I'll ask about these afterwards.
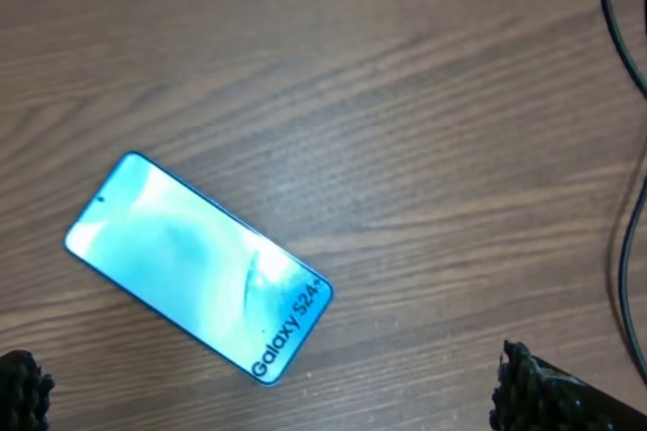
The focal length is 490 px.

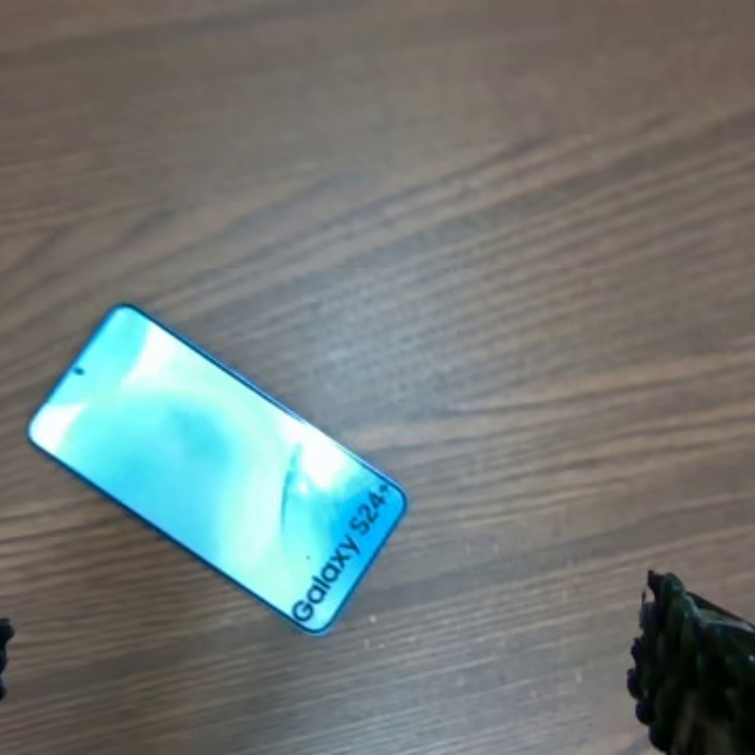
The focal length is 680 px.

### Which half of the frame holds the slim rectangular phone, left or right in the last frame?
left

